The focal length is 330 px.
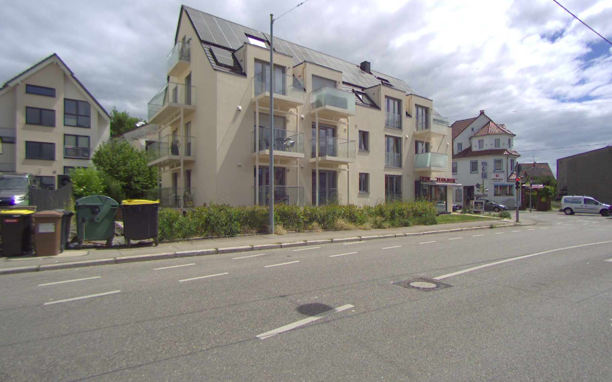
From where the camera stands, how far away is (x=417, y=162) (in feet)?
83.0

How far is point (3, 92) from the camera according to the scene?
87.5ft

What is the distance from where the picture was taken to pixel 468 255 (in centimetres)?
833

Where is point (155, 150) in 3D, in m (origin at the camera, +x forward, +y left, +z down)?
(28.08, 12.79, -3.31)

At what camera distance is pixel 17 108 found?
26.7 m

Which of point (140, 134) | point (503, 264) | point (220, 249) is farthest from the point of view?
point (140, 134)

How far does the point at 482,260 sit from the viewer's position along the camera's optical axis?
7.63 meters

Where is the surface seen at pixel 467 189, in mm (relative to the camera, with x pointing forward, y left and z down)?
(50256, -24669, -216)

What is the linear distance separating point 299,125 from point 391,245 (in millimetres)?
10599

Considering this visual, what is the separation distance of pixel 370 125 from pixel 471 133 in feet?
104

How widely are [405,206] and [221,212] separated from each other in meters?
10.9

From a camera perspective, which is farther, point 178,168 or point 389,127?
point 389,127

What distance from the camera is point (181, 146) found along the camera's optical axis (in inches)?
799

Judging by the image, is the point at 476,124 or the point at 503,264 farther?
the point at 476,124

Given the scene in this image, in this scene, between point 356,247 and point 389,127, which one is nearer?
point 356,247

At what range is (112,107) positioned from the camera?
43973 mm

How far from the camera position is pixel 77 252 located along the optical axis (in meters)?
8.31

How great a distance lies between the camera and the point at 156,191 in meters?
22.3

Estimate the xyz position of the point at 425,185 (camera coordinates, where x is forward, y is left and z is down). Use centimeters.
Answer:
(3082, -1121, -52)

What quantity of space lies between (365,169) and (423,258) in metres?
14.9

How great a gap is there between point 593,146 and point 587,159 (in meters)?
2.03

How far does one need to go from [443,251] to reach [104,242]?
969cm

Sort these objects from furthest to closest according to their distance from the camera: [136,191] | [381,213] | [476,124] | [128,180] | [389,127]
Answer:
[476,124] > [136,191] > [128,180] > [389,127] > [381,213]
